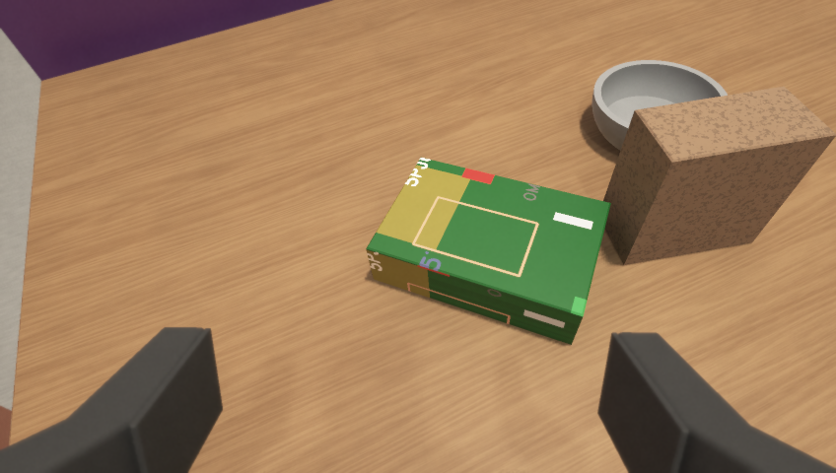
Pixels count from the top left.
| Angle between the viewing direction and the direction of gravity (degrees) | 38 |
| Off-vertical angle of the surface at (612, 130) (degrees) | 10 |
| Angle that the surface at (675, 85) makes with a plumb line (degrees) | 16 |
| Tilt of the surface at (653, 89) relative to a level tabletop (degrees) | 63 |
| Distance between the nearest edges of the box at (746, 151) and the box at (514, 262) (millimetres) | 5 |
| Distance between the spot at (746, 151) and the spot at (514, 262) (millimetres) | 109 |
